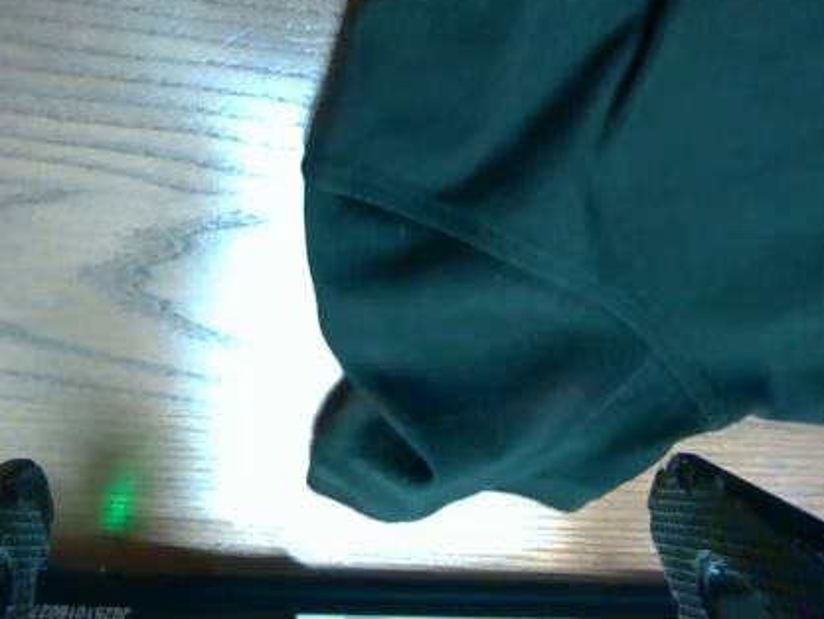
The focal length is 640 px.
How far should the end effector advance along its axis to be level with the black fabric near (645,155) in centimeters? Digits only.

12.7

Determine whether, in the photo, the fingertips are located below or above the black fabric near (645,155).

below

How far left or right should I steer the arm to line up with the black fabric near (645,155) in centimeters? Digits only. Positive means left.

-9.3

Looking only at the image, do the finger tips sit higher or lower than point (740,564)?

higher

